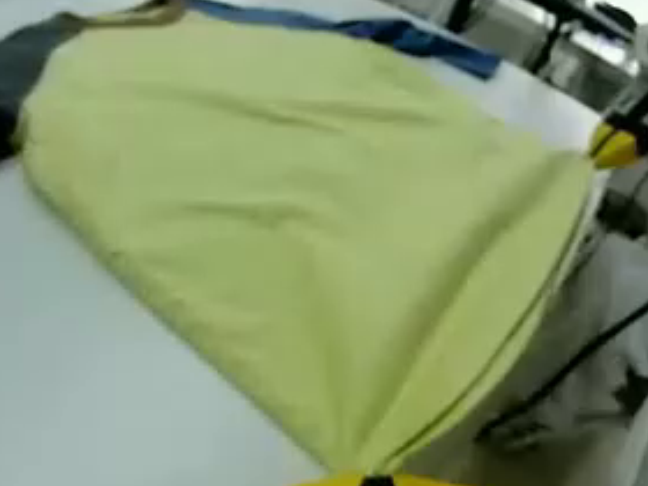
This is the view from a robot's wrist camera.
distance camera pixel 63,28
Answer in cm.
33.2cm
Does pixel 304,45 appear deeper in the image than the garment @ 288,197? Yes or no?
yes
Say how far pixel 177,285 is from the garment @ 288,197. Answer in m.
0.074m
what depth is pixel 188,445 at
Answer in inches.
5.3in
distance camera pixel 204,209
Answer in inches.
8.2in
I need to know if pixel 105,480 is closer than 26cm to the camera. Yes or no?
yes
